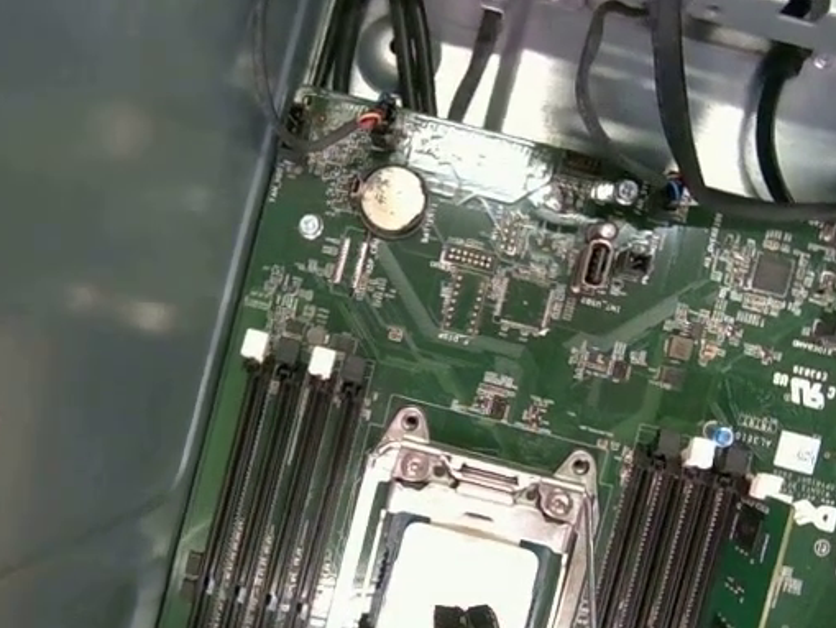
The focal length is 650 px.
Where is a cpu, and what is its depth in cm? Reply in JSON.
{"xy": [454, 582], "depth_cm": 19.9}
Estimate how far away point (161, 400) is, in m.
0.175
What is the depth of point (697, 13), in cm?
13.4
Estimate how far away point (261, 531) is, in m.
0.205
